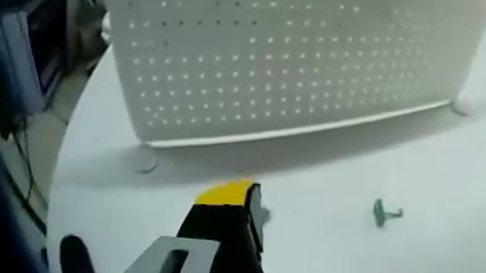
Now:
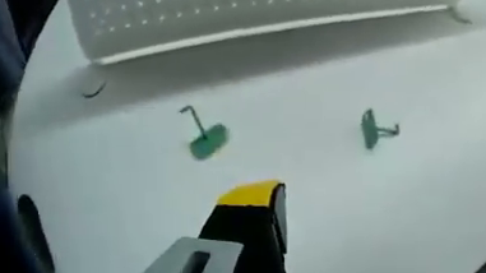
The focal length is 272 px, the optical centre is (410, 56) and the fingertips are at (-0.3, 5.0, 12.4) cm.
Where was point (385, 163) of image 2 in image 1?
[391, 239]
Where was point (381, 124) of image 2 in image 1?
[387, 209]
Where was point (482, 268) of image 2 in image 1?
out of view
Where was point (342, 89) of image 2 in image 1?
[356, 182]
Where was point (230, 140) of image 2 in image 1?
[267, 219]
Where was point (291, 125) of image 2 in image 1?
[316, 210]
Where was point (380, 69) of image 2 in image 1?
[389, 164]
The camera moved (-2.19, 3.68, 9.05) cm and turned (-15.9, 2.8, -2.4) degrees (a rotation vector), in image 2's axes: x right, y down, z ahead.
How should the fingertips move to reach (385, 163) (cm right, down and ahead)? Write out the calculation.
Same point in image 1: (391, 239)
Lens distortion: too large to triangulate
Depth ≈ 25.8 cm
Right of the camera ≈ -2.4 cm
Down from the camera ≈ 10.8 cm
Offset = (right, down, depth) − fingertips = (-2.4, 10.8, 25.8) − (-0.3, 5.0, 12.4) = (-2.1, 5.8, 13.4) cm
Between the fingers? no
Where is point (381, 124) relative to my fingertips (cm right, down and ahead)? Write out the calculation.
Same point in image 1: (387, 209)
Lens distortion: too large to triangulate
Depth ≈ 29.8 cm
Right of the camera ≈ -3.2 cm
Down from the camera ≈ 7.6 cm
Offset = (right, down, depth) − fingertips = (-3.2, 7.6, 29.8) − (-0.3, 5.0, 12.4) = (-2.9, 2.6, 17.4) cm
Between the fingers? no
